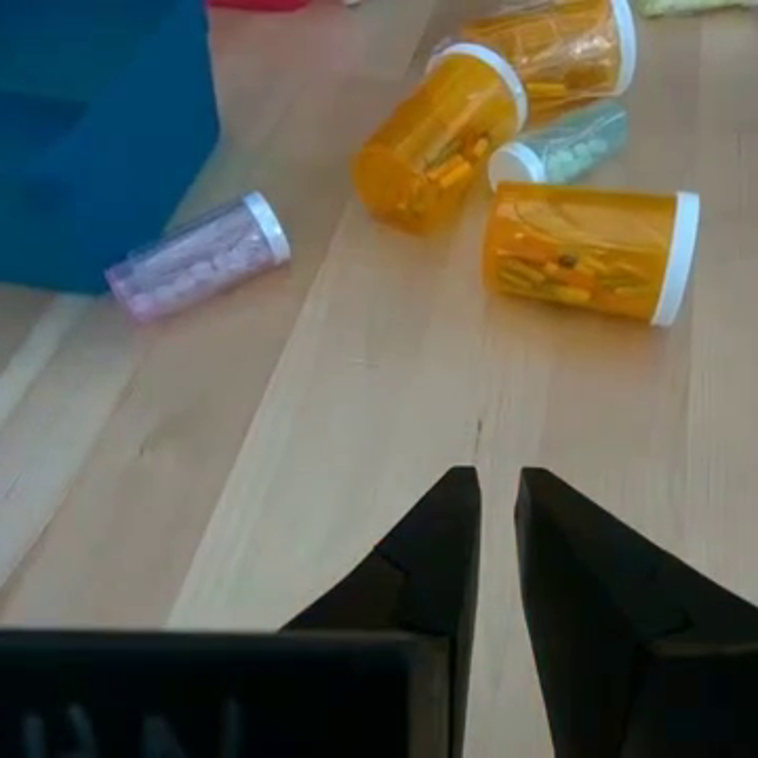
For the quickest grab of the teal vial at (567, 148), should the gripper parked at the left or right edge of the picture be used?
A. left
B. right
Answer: B. right
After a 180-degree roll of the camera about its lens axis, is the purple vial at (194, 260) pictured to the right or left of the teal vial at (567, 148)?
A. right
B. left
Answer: A. right
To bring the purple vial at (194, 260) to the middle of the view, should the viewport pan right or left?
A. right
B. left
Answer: B. left
